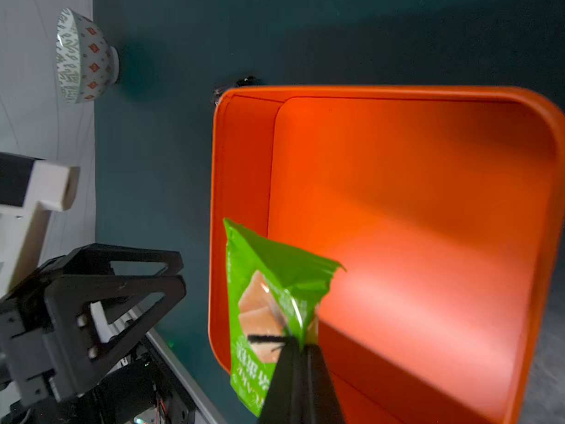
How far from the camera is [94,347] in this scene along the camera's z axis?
19.1 cm

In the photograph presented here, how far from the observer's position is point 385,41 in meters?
0.181

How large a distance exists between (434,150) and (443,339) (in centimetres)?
9.8

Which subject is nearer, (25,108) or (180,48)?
(180,48)

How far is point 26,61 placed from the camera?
473 mm

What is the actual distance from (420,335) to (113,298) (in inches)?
7.57

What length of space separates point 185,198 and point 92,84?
0.667 feet

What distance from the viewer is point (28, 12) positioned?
45.8 cm

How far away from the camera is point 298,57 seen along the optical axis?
0.738 ft

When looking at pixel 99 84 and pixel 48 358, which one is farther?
pixel 99 84

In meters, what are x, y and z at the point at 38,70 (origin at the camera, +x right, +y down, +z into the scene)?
(-0.386, -0.209, 0.484)

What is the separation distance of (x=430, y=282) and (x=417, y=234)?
0.085 ft

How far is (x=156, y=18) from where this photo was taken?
0.356m

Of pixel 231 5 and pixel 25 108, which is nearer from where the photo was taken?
pixel 231 5

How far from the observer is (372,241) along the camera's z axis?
197mm

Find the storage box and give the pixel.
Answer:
[561, 208]

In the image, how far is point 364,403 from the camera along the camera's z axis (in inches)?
8.22

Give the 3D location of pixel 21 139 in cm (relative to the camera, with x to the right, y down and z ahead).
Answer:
(-41.6, -11.0, 49.8)
